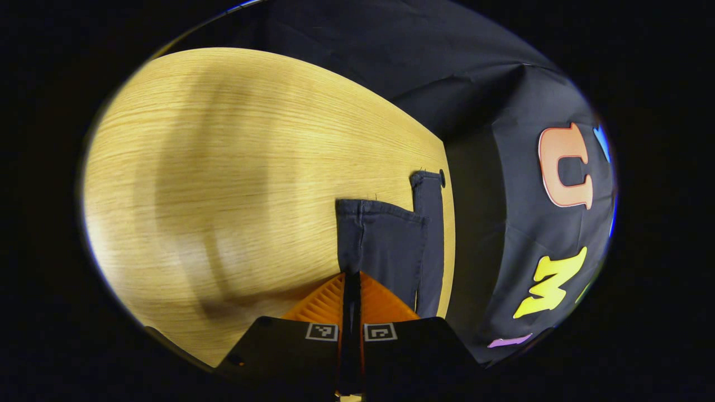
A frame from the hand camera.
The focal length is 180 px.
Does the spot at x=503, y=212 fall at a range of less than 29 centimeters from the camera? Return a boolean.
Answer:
False
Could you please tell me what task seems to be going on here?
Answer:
The gripper seems to be handling or folding the dark fabric on the wooden surface.
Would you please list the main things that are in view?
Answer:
Gripper, dark fabric, wooden surface, black cloth, colourful letters
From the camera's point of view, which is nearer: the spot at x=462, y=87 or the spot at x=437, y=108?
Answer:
The spot at x=462, y=87.
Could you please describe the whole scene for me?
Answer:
A gripper with orange fingers and black-and-white square markers reaches over a light wooden surface where dark fabric lies. Black cloth hangs or drapes around the surface, and colourful letters are attached to it on the right. The view is rounded by a wide-angle lens, with black borders around it.
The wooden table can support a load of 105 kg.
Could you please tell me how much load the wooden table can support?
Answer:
105 kg
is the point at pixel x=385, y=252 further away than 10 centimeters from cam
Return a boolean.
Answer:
True
